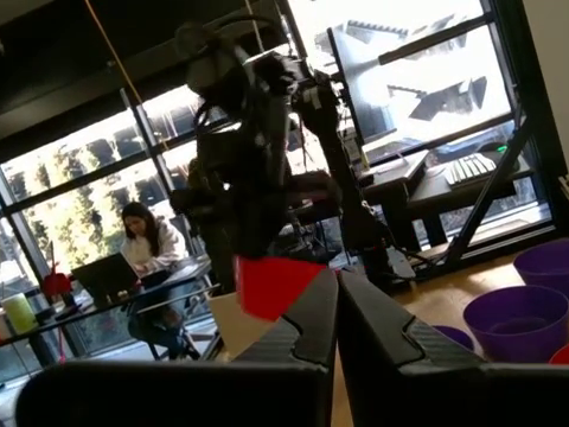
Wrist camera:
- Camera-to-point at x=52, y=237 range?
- Maybe 3.46 meters.
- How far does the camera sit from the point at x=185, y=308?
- Close to 2.25 meters.
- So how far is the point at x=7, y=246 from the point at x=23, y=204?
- approx 0.39 meters
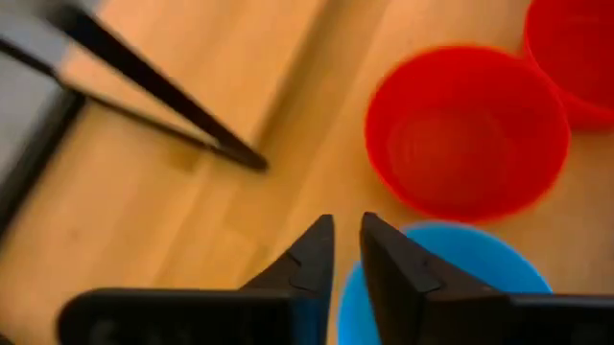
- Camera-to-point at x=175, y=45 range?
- Maybe 0.28 meters.
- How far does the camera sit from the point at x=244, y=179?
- Close to 0.26 meters.
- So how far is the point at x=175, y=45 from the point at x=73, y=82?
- approx 0.10 meters
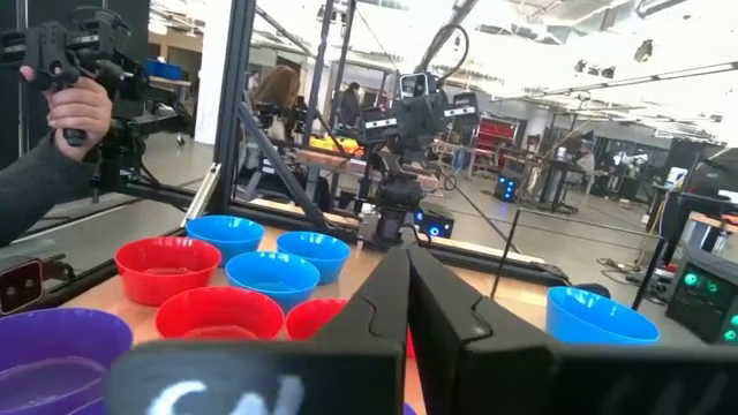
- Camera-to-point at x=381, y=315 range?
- Maybe 0.06 meters.
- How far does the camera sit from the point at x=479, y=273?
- Close to 0.74 meters.
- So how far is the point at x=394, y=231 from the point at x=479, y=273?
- approx 0.19 meters
